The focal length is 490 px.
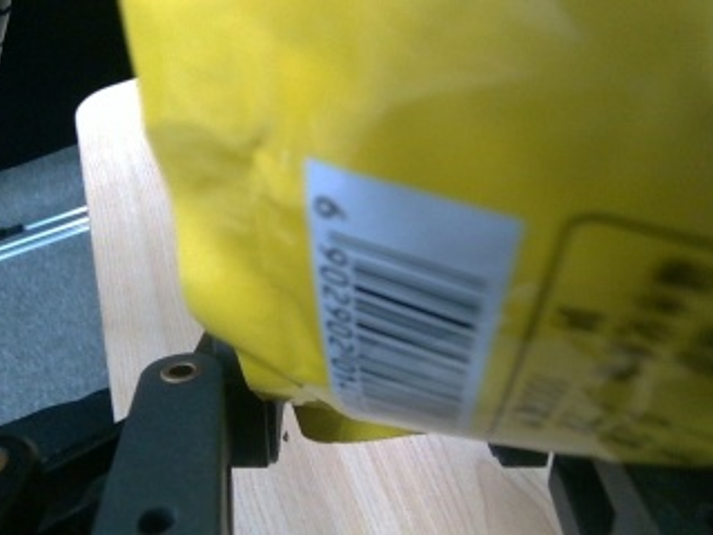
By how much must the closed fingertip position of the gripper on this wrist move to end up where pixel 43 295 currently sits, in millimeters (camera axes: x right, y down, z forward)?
(-699, 56, 923)

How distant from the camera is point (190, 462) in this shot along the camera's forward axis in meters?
0.06

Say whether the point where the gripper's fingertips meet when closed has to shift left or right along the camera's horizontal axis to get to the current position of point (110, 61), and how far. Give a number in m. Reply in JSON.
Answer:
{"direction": "left", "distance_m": 0.511}

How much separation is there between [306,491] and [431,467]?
47mm

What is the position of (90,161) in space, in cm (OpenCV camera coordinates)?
(-16.6, -6.6, 29.2)

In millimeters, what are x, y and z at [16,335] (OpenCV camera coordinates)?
(-719, 144, 982)

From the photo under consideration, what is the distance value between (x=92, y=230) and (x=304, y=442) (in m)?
0.17

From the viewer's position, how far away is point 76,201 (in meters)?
1.19

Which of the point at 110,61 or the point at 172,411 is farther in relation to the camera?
the point at 110,61

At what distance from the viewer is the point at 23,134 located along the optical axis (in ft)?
3.49

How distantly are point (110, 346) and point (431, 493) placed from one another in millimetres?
153

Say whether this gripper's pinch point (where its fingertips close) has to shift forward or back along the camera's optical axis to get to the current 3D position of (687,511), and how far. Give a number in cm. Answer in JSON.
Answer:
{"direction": "back", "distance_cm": 5.9}

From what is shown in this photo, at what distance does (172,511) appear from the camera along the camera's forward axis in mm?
50

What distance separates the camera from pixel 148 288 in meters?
0.23

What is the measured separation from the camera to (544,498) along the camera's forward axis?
171 millimetres

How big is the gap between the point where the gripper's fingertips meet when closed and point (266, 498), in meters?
0.11

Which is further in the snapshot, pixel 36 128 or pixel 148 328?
pixel 36 128

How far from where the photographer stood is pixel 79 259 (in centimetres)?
108.6

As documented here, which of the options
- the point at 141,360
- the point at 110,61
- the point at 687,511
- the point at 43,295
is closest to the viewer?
the point at 687,511

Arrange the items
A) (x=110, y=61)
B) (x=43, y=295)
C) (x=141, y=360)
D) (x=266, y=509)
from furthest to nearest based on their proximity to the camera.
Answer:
(x=43, y=295) > (x=110, y=61) > (x=141, y=360) > (x=266, y=509)

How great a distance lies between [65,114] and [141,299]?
1.05 meters

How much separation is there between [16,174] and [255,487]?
4.702 ft

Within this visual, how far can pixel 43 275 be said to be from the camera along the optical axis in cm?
106.8

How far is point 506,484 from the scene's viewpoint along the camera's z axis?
0.17 m

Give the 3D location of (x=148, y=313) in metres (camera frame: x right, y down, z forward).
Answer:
(-0.099, 0.022, 0.226)

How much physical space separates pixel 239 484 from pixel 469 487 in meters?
0.08

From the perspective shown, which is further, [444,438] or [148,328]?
[148,328]
